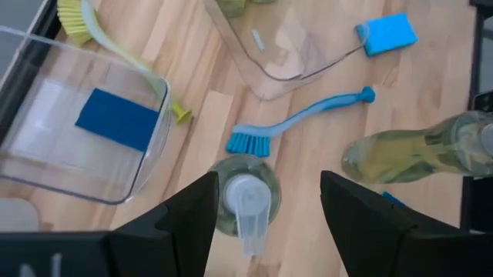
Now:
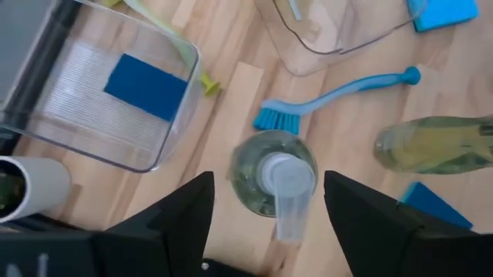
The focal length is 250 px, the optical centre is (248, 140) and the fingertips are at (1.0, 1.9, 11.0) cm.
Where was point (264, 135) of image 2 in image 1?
[232, 159]
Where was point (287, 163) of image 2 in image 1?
[248, 183]
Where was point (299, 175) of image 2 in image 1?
[259, 195]
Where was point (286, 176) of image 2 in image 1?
[247, 196]
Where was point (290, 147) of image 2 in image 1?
[254, 169]
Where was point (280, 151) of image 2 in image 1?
[245, 172]
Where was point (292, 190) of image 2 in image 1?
[252, 209]
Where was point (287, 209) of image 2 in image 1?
[251, 226]
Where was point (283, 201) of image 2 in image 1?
[244, 220]
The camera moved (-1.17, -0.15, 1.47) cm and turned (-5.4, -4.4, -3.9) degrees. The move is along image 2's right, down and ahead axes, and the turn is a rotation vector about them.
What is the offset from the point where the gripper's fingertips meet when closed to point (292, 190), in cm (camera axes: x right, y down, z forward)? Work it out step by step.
Same point in image 1: (252, 209)
Lens distortion: small
Without the rotation = (252, 209) rotated by (5.4, 4.4, 3.9) degrees = (267, 185)
Shift in x = 267 − 292 = -25 px
Pixels from centre = 267 − 248 = 19 px
Depth = (focal length × move right − pixels from centre × move ahead) / shift = (250 × (-1.17) − 19 × 1.47) / (-25) = (-292.5 − 27.93) / (-25) = -320.43 / (-25) = 12.8 cm
Right of the camera = (x − centre x) × depth / focal length = (292 − 248) × 12.8 / 250 = 2.3 cm
Down from the camera = (y − centre y) × depth / focal length = (190 − 140) × 12.8 / 250 = 2.6 cm
From the fingertips = (right, down, depth) − fingertips = (2.3, 2.6, 12.8) − (1.0, 1.9, 11.0) = (1.3, 0.7, 1.8) cm
Would closing now pinch that exact spot? no
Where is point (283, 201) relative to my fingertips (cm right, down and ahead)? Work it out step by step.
Same point in image 1: (244, 220)
Lens distortion: small
Without the rotation = (244, 220) rotated by (5.4, 4.4, 3.9) degrees = (259, 195)
Shift in x = 259 − 283 = -24 px
Pixels from centre = 259 − 248 = 11 px
Depth = (focal length × move right − pixels from centre × move ahead) / shift = (250 × (-1.17) − 11 × 1.47) / (-24) = (-292.5 − 16.17) / (-24) = -308.67 / (-24) = 12.9 cm
Right of the camera = (x − centre x) × depth / focal length = (283 − 248) × 12.9 / 250 = 1.8 cm
Down from the camera = (y − centre y) × depth / focal length = (201 − 140) × 12.9 / 250 = 3.1 cm
From the fingertips = (right, down, depth) − fingertips = (1.8, 3.1, 12.9) − (1.0, 1.9, 11.0) = (0.8, 1.2, 1.9) cm
Would closing now pinch that exact spot? maybe
